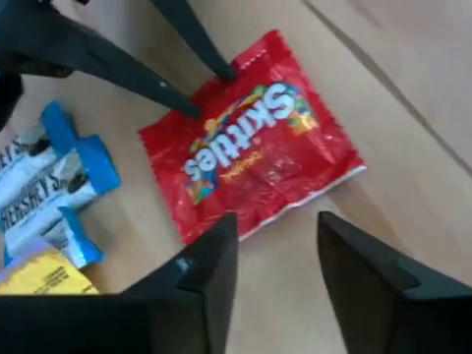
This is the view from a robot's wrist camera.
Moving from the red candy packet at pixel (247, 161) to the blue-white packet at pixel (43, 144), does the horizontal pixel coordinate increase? No
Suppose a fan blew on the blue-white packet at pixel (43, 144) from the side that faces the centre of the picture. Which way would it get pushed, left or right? Left
